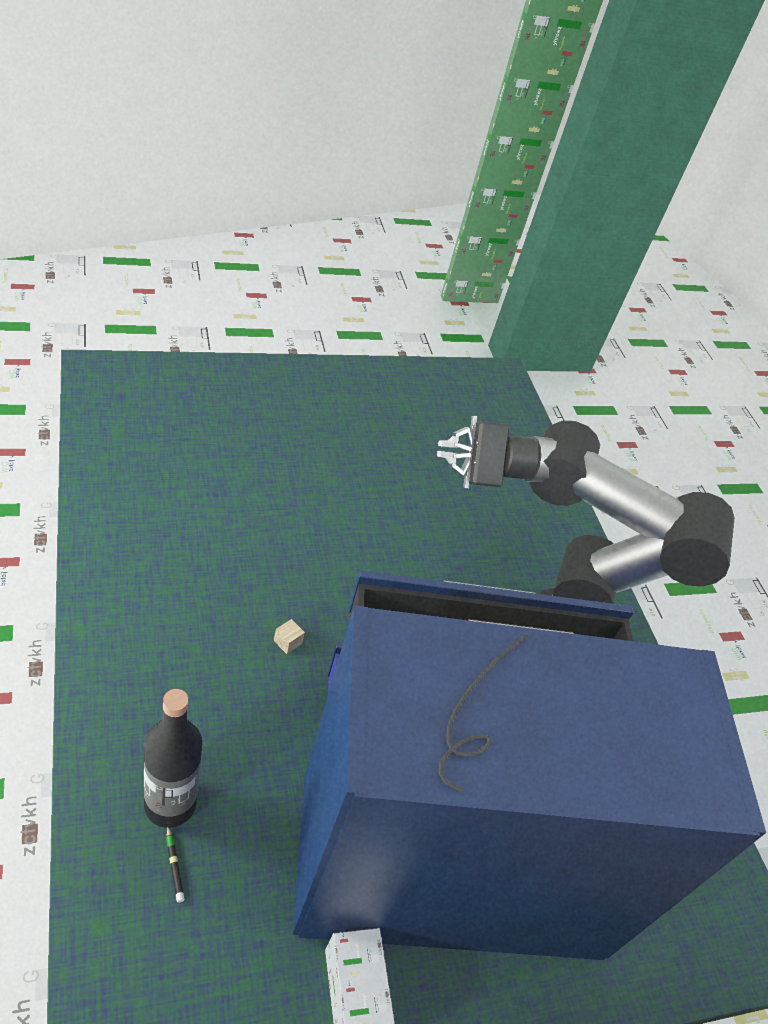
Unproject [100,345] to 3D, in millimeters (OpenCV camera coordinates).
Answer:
(-923, -542, 2904)

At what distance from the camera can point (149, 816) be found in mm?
1294

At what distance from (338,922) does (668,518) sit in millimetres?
786

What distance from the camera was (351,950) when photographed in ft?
3.830

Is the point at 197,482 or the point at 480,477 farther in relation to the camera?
the point at 197,482

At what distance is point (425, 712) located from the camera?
0.987m

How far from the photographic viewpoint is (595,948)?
4.125 feet

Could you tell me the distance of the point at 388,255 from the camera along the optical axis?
11.853ft

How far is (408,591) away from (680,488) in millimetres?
1978

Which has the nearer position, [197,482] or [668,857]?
[668,857]

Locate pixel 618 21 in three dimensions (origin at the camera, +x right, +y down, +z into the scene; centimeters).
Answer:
(63.6, -133.1, 242.0)

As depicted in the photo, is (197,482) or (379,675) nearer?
(379,675)

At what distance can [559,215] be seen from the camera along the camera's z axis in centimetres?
278.7

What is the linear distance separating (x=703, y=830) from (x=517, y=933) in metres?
0.379

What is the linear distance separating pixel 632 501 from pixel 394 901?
73.1 cm

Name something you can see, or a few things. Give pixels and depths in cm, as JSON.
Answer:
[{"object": "bottle", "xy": [172, 764], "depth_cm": 116.2}, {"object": "cube", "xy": [289, 636], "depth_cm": 152.0}]

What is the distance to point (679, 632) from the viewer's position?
2571 mm

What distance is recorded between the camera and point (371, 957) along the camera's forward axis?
1.167 metres
